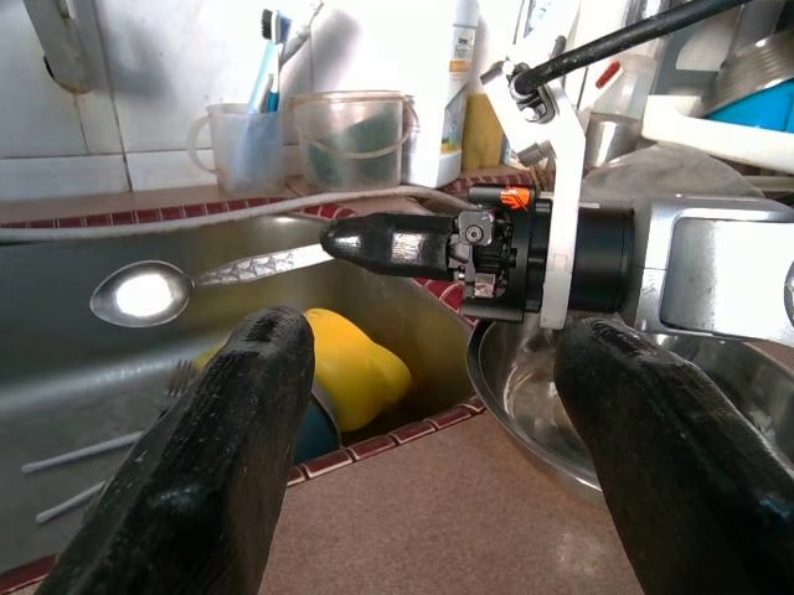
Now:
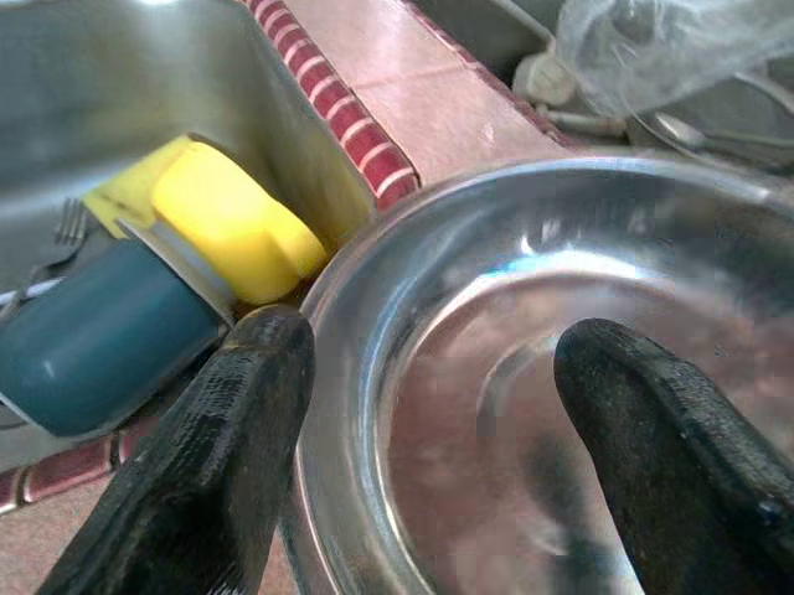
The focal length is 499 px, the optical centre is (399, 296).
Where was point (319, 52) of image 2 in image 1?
hidden
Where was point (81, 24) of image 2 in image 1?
[225, 238]
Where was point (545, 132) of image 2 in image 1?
hidden
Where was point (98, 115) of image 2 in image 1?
[215, 298]
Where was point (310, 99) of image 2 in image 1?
hidden
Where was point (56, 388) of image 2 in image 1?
hidden
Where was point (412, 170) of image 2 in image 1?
hidden
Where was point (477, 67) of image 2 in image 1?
hidden
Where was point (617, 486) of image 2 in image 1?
on the gripper
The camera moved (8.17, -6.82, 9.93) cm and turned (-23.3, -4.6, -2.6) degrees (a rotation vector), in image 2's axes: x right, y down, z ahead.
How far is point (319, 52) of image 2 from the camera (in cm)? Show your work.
In image 1: hidden, so can't triangulate
Estimated depth ≈ 25.2 cm
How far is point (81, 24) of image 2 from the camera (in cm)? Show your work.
In image 1: (225, 238)
Lens distortion: small
Corrected for the turn = (225, 238) rotated by (23.3, 4.6, 2.6) degrees = (255, 5)
Disparity in x = 255 - 81 = 174 px
Pixels from centre = 255 - 399 = -144 px
Depth = (focal length × move right - pixels from centre × move ahead) / disparity = (499 × 8.17 - (-144) × 9.93) / 174 = (4076.83 - (-1429.92)) / 174 = 5506.75 / 174 = 31.6 cm
